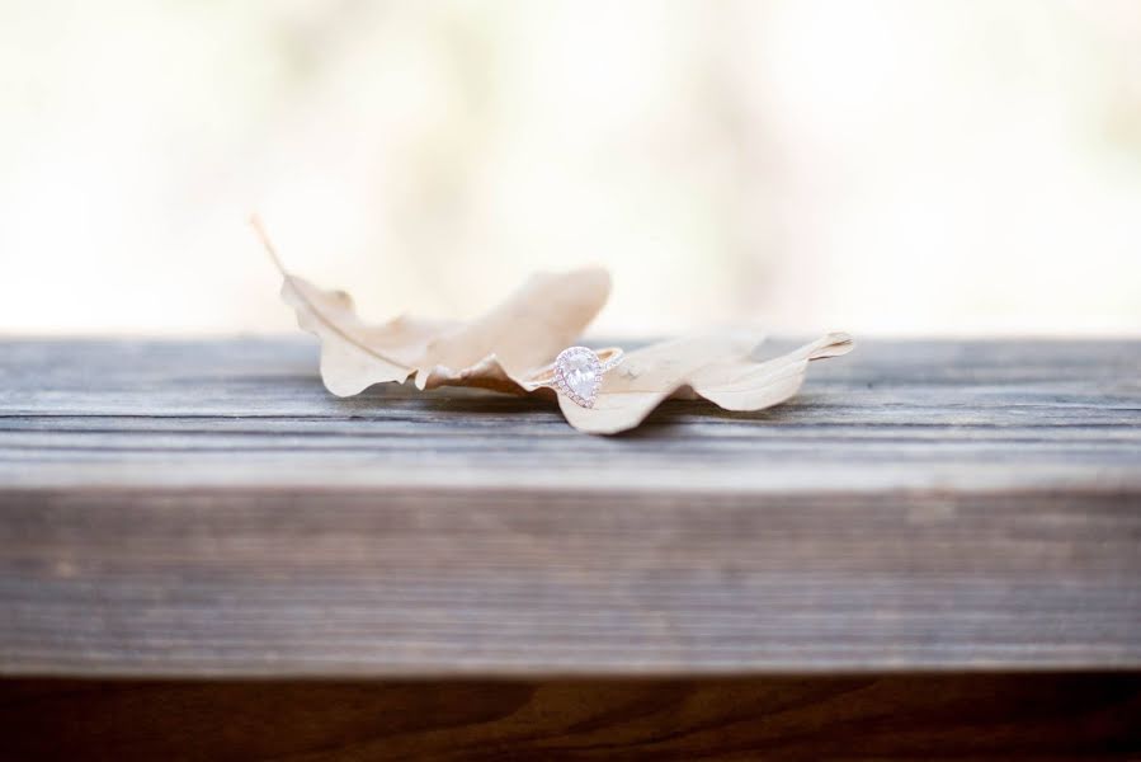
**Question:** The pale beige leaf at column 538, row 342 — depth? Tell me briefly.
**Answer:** The depth is 31.6 centimetres.

